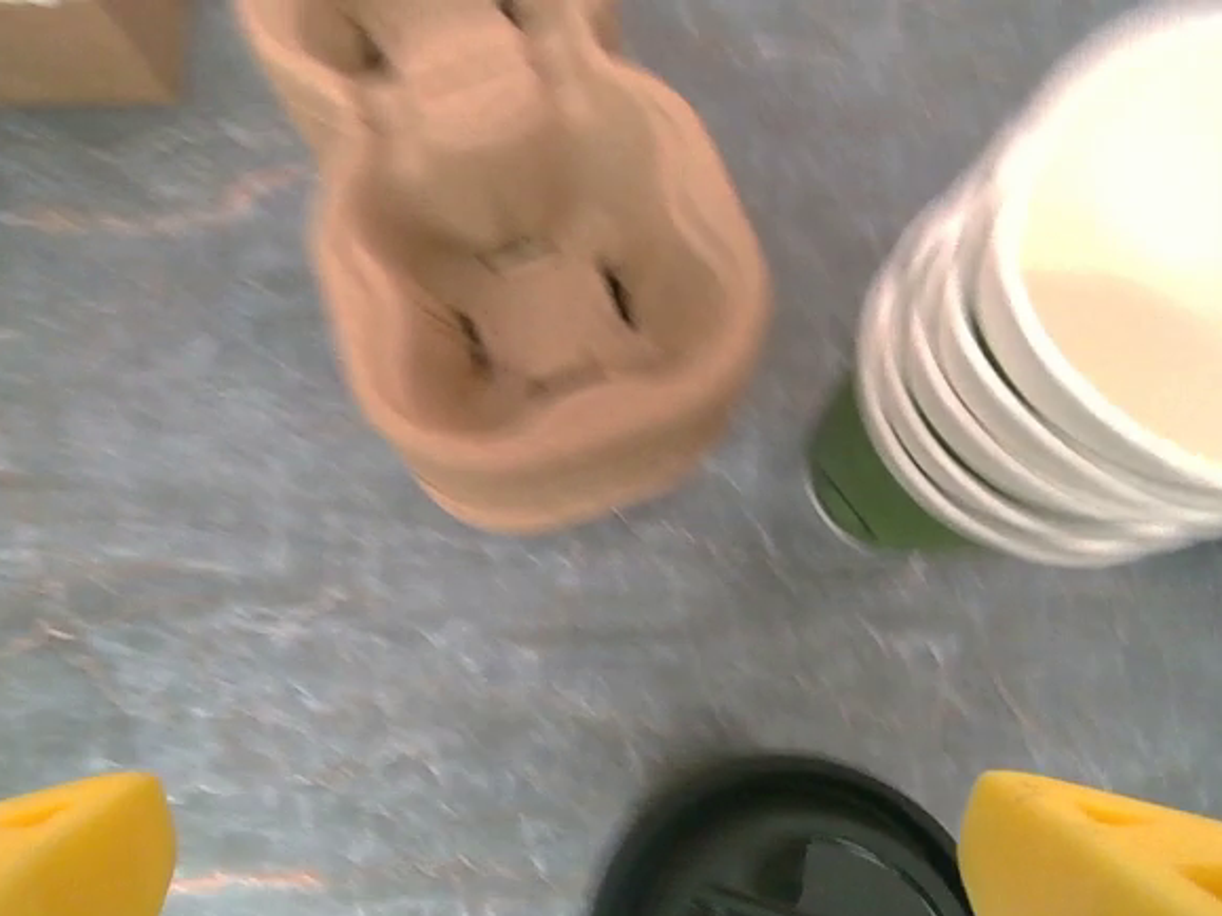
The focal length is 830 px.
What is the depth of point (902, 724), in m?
0.286
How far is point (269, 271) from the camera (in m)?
0.322
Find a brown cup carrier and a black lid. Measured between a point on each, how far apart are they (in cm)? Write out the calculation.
Brown cup carrier: pixel (539, 252), depth ≈ 24.5 cm
Black lid: pixel (781, 885), depth ≈ 16.3 cm
Offset in the image plane ≈ 15.9 cm
Depth offset = 24.5 − 16.3 = 8.2 cm
Straight-line distance = √(offset in the image plane² + depth offset²) = √(15.9² + 8.2²) = 17.9 cm
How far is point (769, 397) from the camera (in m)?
0.309
